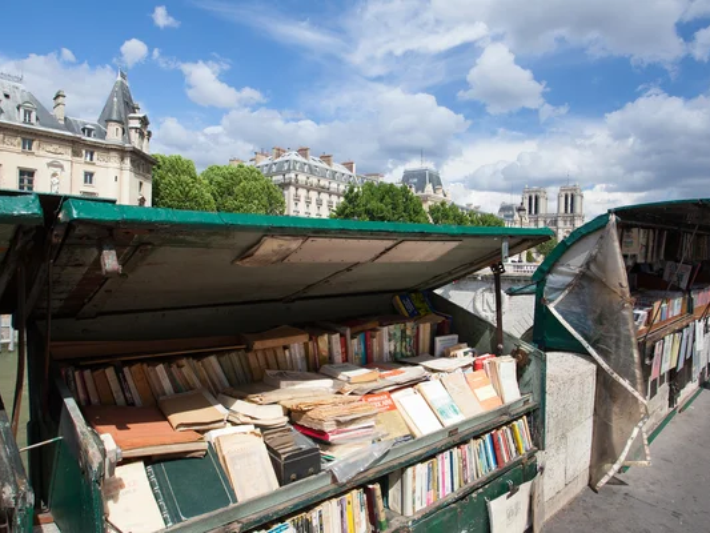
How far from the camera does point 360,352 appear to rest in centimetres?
422

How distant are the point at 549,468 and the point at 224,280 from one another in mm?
3553

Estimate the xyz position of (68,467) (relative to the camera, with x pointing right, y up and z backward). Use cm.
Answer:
(-133, -93, -230)

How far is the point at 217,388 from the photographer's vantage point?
132 inches

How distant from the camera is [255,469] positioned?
258 centimetres

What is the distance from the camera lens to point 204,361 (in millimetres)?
3336

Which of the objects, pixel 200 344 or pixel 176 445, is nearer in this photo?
pixel 176 445

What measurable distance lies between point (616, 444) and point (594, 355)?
37.3 inches

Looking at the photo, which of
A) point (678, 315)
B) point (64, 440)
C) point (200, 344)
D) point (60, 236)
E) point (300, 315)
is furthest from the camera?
point (678, 315)

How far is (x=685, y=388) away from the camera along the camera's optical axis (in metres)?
8.52

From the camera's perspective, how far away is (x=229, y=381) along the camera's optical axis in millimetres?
3466

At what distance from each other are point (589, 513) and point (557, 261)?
2.58m

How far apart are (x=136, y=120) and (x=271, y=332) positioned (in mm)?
48286

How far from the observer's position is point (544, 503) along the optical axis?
461 cm

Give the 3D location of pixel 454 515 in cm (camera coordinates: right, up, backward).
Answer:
(70, -175, -355)

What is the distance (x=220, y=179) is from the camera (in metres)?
45.4

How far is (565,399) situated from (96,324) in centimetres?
413

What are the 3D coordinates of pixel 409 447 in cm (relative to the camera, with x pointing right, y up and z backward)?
(35, -116, -322)

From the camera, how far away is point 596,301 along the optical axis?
5.36m

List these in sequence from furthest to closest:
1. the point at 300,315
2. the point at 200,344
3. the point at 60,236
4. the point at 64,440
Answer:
the point at 300,315
the point at 200,344
the point at 64,440
the point at 60,236

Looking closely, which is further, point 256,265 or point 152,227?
point 256,265

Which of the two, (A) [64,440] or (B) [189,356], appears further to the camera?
(B) [189,356]

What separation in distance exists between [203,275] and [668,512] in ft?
16.6
